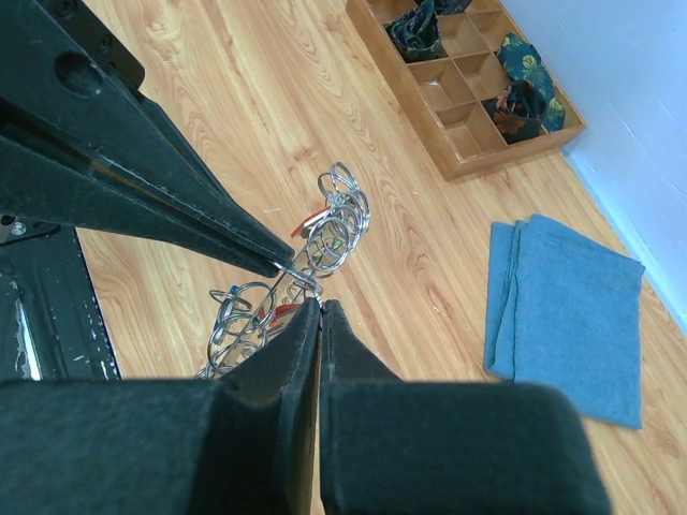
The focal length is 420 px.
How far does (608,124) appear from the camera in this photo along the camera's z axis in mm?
637

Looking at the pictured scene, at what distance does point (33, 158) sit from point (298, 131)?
0.50 meters

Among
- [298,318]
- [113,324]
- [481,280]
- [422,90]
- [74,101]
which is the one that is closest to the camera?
[74,101]

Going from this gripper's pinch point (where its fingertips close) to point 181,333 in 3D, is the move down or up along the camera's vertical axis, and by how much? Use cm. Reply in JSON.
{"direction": "down", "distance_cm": 6.3}

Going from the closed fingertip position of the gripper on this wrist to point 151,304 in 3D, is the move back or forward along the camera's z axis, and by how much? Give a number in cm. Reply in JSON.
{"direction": "forward", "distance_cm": 29.1}

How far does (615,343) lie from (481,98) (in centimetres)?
41.3

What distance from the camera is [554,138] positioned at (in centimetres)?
63.9

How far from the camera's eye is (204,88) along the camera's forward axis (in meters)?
0.56

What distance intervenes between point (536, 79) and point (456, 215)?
256 millimetres

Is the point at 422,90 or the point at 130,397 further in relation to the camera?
the point at 422,90

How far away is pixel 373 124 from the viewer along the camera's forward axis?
0.61 m

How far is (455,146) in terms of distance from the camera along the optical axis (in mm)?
567

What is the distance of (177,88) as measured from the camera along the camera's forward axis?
54.9cm

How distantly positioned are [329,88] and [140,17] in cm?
28.0

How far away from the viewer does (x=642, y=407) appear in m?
0.54

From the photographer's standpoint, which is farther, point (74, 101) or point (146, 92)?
point (146, 92)

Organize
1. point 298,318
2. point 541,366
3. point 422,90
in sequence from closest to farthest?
point 298,318 → point 541,366 → point 422,90

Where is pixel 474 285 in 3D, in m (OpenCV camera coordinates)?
(0.177, 0.041, 0.547)

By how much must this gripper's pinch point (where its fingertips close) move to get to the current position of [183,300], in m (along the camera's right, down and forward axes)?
(-0.163, 0.030, 0.300)

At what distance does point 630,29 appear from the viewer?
1.880ft

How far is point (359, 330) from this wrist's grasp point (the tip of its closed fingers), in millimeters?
344

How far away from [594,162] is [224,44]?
60.4 centimetres

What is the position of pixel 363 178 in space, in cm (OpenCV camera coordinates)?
(3.1, -10.3, 56.8)

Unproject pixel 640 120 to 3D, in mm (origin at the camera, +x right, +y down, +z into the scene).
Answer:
(433, -193, 596)

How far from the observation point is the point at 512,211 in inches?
24.09

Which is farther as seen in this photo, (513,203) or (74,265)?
(513,203)

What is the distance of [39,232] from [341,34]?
20.16 inches
